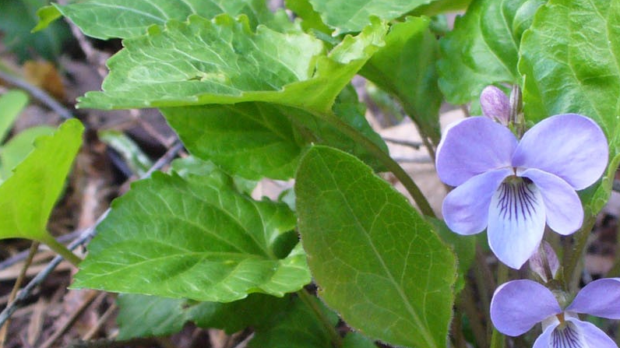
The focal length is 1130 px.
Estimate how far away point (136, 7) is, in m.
0.163
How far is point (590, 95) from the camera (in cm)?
14.6
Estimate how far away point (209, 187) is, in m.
0.166
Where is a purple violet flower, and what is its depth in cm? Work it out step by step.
Location: (518, 180)
Endpoints: (442, 204), (607, 154)
Span in the image = sqrt((607 - 442)**2 + (204 - 154)**2) = 172 px
Physical span ~ 2.1 cm
Depth = focal length * physical span / span in the image = 1130 * 2.1 / 172 = 13.8 cm
